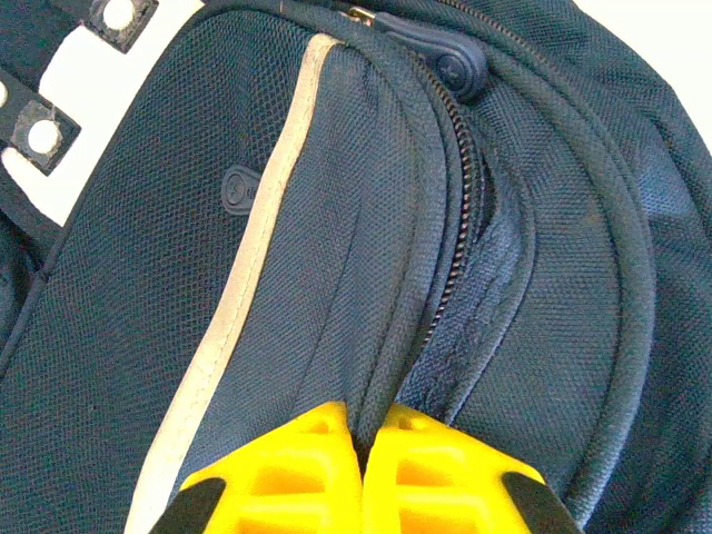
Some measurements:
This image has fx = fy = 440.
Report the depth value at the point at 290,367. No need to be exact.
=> 10 cm
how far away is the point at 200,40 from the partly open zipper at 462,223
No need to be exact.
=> 10 cm
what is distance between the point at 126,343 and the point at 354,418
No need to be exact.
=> 9 cm
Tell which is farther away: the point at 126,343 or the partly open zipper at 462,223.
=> the point at 126,343
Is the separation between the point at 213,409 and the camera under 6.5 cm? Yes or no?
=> no
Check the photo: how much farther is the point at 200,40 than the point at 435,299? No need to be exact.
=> 4 cm
